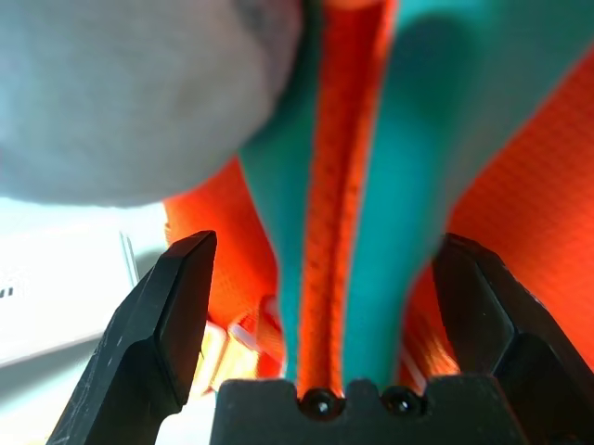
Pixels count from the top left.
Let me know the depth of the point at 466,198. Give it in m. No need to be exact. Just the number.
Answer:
0.10
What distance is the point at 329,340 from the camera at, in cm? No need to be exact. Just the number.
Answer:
10
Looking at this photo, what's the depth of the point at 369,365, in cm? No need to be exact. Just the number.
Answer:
11
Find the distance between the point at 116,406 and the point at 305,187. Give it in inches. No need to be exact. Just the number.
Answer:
2
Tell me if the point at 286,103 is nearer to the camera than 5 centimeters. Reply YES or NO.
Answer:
NO.
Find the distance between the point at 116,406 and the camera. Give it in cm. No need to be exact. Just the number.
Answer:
7
